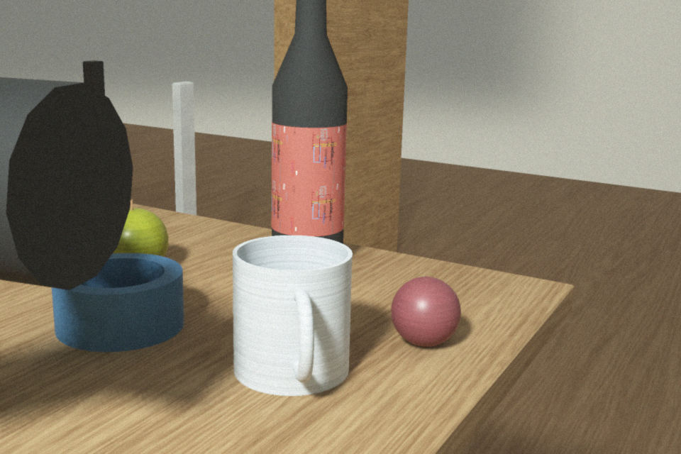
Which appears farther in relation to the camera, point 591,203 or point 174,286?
point 591,203

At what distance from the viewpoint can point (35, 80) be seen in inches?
16.00

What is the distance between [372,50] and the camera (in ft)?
9.479

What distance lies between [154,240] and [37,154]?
42.3 cm

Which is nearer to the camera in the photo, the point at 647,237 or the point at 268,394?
the point at 268,394

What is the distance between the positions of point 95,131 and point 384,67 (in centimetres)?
265.6

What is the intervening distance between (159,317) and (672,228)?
367.1 cm

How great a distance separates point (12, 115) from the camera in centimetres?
36.7

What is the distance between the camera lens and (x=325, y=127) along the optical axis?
2.602 ft

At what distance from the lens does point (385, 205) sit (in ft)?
10.480

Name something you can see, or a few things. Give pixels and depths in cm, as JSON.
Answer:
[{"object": "ball", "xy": [425, 311], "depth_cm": 63.3}]

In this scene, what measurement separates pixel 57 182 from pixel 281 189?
0.433m

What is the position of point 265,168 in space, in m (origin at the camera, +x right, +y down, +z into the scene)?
(-0.460, -0.360, 4.997)

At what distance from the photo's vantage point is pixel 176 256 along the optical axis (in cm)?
87.4

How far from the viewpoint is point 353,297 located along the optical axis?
0.768 meters

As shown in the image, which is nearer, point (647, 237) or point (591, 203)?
point (647, 237)

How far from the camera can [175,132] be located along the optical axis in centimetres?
247.9

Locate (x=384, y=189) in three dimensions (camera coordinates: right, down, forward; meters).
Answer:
(0.173, -0.145, 3.166)
